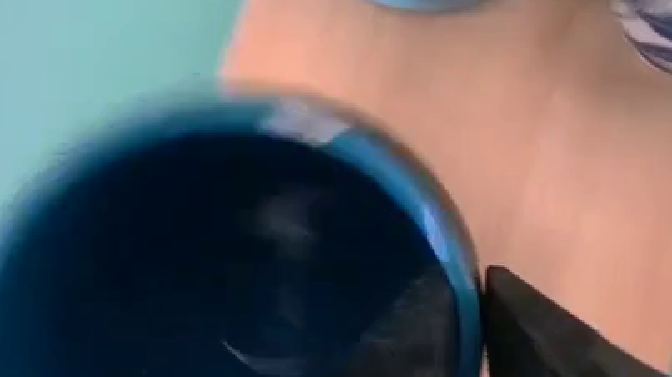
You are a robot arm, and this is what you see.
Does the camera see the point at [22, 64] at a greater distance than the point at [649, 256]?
Yes.
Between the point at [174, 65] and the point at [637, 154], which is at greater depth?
point at [174, 65]
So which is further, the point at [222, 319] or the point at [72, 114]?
point at [72, 114]
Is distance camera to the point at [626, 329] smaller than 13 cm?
No.
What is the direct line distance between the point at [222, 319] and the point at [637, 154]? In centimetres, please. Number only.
15.7
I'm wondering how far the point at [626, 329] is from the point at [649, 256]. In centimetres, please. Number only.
2.9
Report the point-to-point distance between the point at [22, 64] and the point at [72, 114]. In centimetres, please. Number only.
4.4
